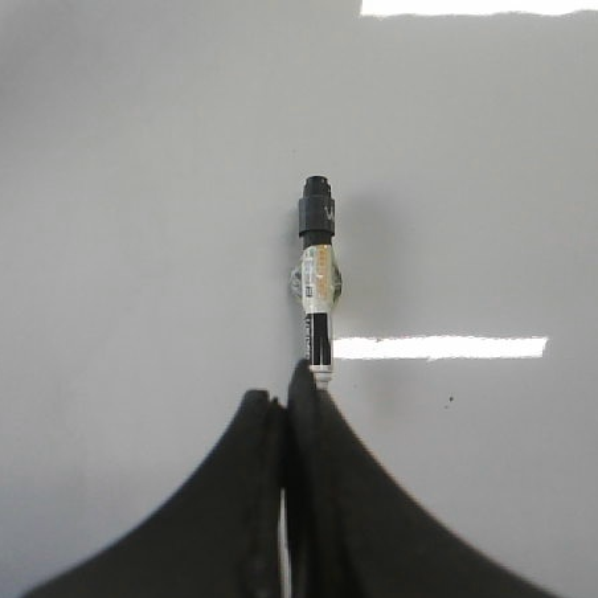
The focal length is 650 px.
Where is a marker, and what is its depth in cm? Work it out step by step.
Position in the image: (316, 278)
Edges: (291, 283), (340, 283)
Span in pixels = 340 − 291 = 49 px
True span ≈ 2.9 cm
Distance from the camera = focal length × true span ÷ span in pixels = 650 × 2.9 ÷ 49 = 38.5 cm
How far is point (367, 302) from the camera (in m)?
0.380
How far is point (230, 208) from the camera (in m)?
0.388
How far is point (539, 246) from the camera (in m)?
0.386
